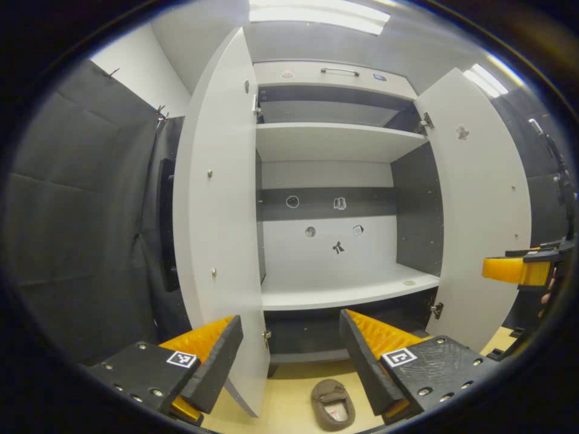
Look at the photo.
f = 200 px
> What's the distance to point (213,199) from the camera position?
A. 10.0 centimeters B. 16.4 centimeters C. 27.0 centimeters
B
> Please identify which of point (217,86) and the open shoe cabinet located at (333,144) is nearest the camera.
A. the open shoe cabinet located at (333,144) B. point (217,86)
B
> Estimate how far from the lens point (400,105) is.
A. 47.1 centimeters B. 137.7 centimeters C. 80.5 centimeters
A
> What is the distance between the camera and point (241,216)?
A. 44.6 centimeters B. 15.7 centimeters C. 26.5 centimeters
C
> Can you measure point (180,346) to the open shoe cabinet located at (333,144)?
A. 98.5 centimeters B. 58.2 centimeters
B
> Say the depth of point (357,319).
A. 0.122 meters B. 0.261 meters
A
